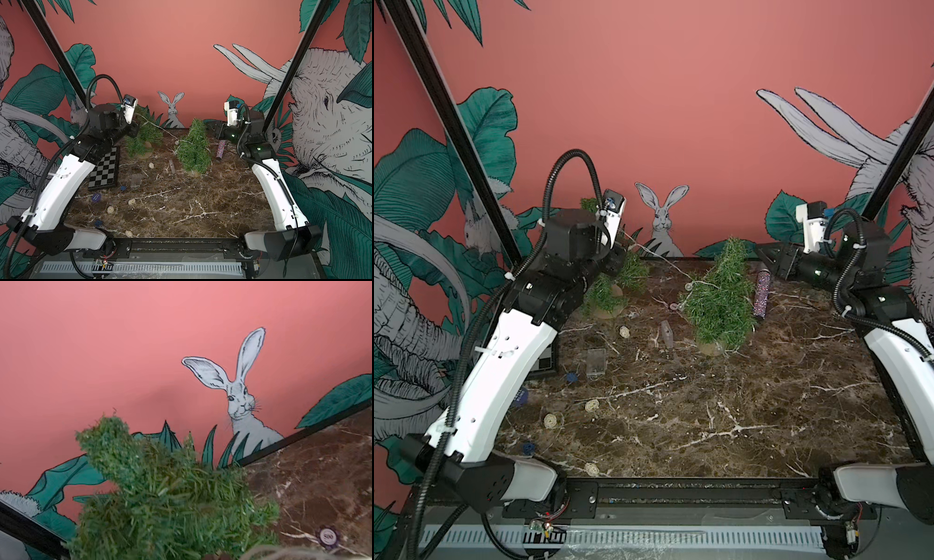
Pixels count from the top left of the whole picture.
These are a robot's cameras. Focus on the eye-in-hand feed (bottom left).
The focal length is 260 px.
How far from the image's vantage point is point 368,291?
18.47 inches

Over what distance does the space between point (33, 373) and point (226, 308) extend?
12.80 inches

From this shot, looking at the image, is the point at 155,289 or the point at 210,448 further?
the point at 210,448

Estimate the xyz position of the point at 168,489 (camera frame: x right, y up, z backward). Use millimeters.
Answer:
(-16, -64, -264)

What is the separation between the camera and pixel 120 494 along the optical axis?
265 mm

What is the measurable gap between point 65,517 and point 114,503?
44.1 centimetres

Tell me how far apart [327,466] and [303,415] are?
138mm

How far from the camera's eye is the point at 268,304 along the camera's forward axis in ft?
1.482

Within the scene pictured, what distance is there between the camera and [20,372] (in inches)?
17.21

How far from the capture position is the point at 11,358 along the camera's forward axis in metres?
0.423

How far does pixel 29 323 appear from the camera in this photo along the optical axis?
0.401 metres

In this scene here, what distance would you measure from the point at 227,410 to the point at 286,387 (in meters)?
0.145

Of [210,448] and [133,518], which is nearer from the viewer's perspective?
[133,518]

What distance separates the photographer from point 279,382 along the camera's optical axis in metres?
0.551

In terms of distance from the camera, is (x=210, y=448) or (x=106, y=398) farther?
(x=210, y=448)

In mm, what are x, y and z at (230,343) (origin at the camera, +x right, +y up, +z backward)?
(85, 136, -479)

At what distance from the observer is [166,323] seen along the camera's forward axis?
43.8 centimetres
